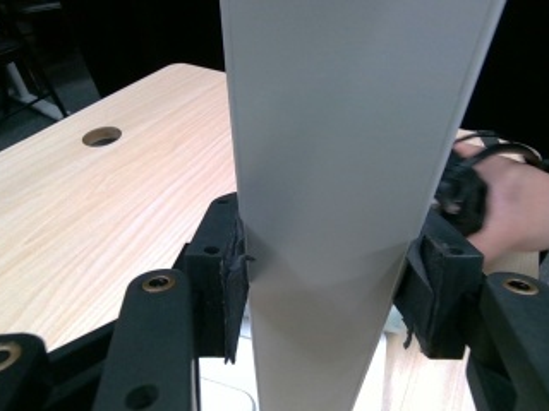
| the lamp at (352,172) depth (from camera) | 8cm |
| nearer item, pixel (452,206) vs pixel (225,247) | Pixel (225,247) |
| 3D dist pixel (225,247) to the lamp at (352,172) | 3cm |
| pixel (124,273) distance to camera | 33cm |
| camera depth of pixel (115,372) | 5cm |
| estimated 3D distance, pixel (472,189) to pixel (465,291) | 16cm |
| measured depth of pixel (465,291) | 8cm |
